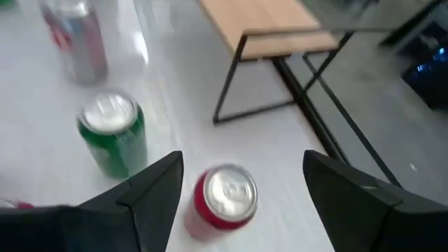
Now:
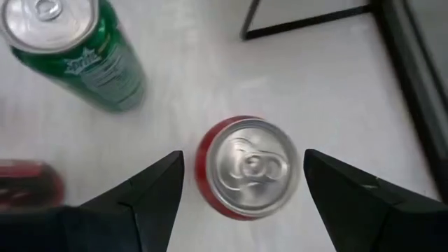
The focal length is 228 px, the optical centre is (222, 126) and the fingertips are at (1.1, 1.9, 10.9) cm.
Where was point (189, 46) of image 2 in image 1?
[175, 129]
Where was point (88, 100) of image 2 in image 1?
[107, 168]
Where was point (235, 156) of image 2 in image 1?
[219, 185]
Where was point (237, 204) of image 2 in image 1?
[225, 214]
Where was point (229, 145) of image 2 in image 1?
[215, 179]
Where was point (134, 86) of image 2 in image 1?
[142, 156]
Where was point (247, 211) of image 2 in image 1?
[230, 218]
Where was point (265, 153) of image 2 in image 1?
[237, 183]
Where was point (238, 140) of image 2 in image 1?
[220, 176]
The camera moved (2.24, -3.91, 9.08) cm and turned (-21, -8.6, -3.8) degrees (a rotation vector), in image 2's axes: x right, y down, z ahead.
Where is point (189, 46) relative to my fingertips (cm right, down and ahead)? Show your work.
Match in image 1: (175, 129)
Lens distortion: small
Corrected for the turn = (175, 129) rotated by (21, 8.6, 3.8) degrees = (211, 40)
Shift in x = 211 - 189 = 22 px
Pixels from centre = 211 - 222 = -11 px
Depth = (focal length * move right - pixels from centre * move ahead) / shift = (228 * 2.24 - (-11) * 9.08) / 22 = (510.72 - (-99.88)) / 22 = 610.6 / 22 = 27.8 cm
Right of the camera = (x - centre x) * depth / focal length = (189 - 222) * 27.8 / 228 = -4.0 cm
Down from the camera = (y - centre y) * depth / focal length = (46 - 126) * 27.8 / 228 = -9.8 cm
From the fingertips = (right, down, depth) - fingertips = (-4.0, -9.8, 27.8) - (1.1, 1.9, 10.9) = (-5.1, -11.7, 16.9) cm
If I closed now, would that point be between the fingertips? no
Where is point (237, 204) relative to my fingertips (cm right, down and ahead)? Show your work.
Match in image 1: (225, 214)
Lens distortion: small
Corrected for the turn = (225, 214) rotated by (21, 8.6, 3.8) degrees = (256, 128)
Shift in y = 128 - 204 = -76 px
Pixels from centre = 128 - 126 = 2 px
Depth = (focal length * move down - pixels from centre * move ahead) / shift = (228 * (-3.91) - 2 * 9.08) / (-76) = (-891.48 - 18.16) / (-76) = -909.64 / (-76) = 12.0 cm
Right of the camera = (x - centre x) * depth / focal length = (237 - 222) * 12.0 / 228 = 0.8 cm
Down from the camera = (y - centre y) * depth / focal length = (204 - 126) * 12.0 / 228 = 4.1 cm
From the fingertips = (right, down, depth) - fingertips = (0.8, 4.1, 12.0) - (1.1, 1.9, 10.9) = (-0.3, 2.2, 1.1) cm
If I closed now, would that point be between the fingertips? no
